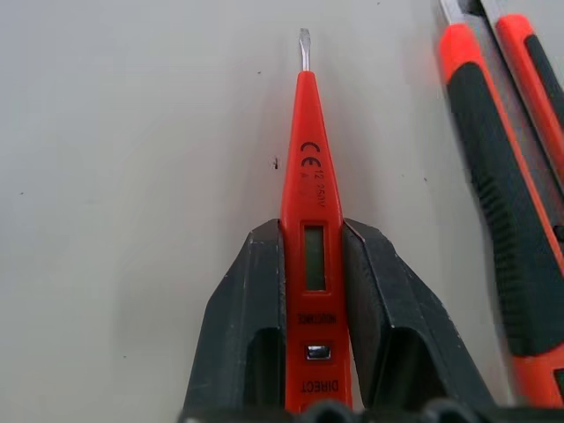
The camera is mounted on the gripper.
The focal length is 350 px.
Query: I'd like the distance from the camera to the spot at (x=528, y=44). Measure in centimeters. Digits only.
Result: 11.3
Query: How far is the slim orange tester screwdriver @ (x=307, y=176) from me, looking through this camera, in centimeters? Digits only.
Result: 9.5
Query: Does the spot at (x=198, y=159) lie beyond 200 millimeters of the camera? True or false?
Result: false
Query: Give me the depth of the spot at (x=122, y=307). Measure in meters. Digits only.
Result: 0.093
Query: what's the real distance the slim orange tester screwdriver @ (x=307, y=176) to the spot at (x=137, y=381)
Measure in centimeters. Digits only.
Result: 6.9
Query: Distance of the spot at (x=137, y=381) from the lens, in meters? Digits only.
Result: 0.088
